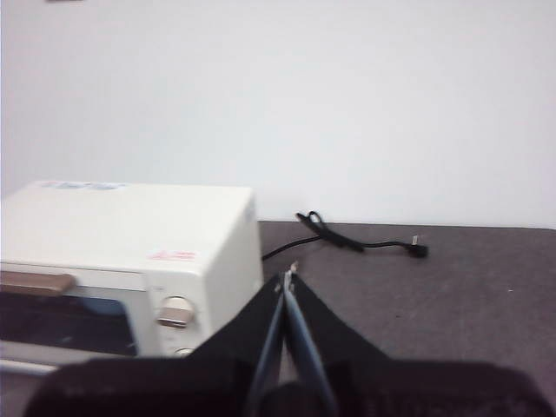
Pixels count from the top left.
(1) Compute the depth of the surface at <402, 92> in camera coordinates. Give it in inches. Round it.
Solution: ~28 in
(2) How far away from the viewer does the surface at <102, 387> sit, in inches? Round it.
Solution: ~2 in
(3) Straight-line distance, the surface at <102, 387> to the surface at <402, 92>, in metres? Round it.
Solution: ~0.75 m
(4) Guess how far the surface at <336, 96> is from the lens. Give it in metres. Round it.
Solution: ~0.74 m
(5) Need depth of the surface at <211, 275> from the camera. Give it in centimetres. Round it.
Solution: ~40 cm
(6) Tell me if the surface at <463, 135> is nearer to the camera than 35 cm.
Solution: No
